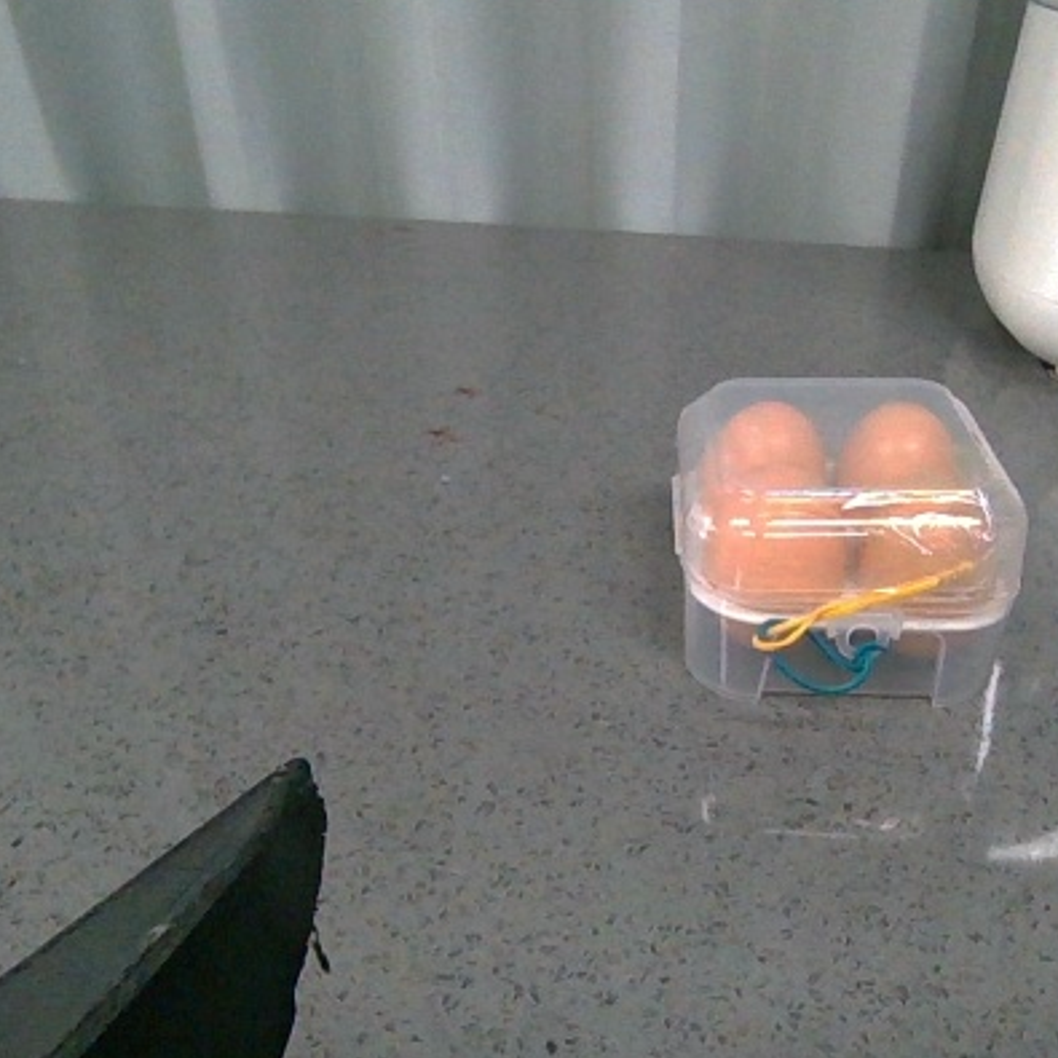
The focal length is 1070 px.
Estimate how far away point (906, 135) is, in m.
0.72
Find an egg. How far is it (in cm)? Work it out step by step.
Location: (898, 445)
Endpoints: (845, 444), (954, 444)
Apparent size = 954 - 845 = 109 px
Physical size ~ 3.5 cm
Depth = focal length * physical size / apparent size = 1070 * 3.5 / 109 = 34.4 cm
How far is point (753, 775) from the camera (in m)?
0.30
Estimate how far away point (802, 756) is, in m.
0.30
